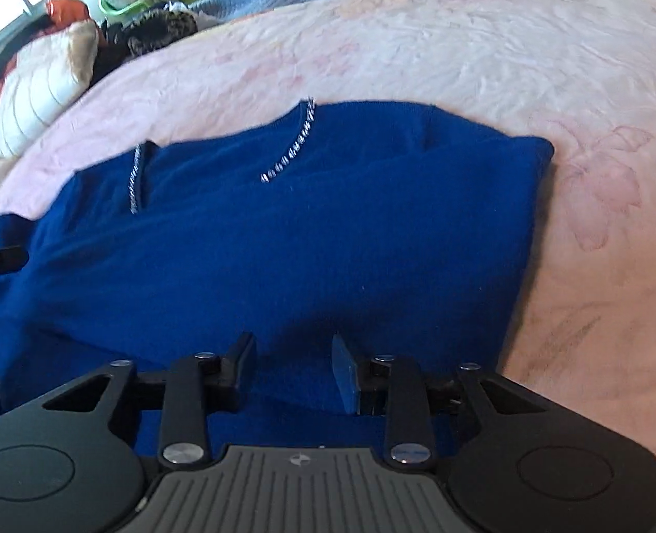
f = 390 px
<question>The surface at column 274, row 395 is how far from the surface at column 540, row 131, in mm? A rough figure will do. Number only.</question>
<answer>205</answer>
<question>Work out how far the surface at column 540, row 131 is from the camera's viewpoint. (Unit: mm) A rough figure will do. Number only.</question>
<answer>196</answer>
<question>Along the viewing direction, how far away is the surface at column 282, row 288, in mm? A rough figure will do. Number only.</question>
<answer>188</answer>
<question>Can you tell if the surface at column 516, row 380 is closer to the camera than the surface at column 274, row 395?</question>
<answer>yep</answer>
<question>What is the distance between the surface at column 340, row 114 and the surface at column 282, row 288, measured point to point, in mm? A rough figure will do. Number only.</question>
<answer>136</answer>
